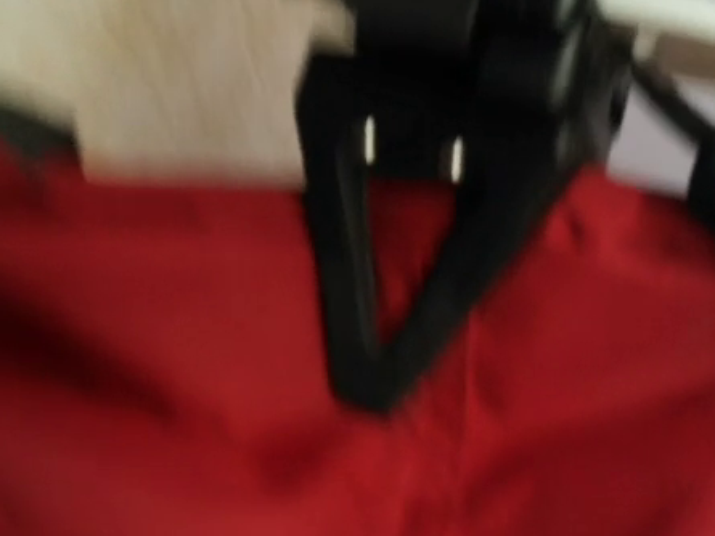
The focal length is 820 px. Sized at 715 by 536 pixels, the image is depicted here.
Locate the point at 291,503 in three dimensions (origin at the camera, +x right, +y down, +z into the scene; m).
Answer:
(-0.014, 0.049, 0.168)

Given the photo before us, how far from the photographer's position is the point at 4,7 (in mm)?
389

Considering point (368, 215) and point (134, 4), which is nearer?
point (368, 215)

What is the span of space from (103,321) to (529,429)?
99 millimetres

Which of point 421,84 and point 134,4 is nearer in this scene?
point 421,84

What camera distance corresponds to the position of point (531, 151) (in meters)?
0.17

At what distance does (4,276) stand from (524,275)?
11.6 cm

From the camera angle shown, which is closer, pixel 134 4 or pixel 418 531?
pixel 418 531

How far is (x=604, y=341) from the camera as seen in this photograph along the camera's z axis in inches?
7.18

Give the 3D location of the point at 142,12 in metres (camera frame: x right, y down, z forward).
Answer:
(-0.132, -0.156, 0.478)

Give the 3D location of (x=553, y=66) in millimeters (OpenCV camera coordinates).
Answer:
(38, -39, 155)

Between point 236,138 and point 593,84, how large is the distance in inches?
15.92

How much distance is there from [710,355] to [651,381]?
0.048 feet

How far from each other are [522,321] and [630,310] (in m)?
0.03

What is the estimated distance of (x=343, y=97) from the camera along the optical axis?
18.1 cm

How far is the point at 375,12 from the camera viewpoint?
163 millimetres

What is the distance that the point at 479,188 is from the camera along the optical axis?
173 mm

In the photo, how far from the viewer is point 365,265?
188 millimetres

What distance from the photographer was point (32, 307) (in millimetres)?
172

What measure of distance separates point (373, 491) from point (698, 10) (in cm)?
12.4

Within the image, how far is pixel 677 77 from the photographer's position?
182 mm
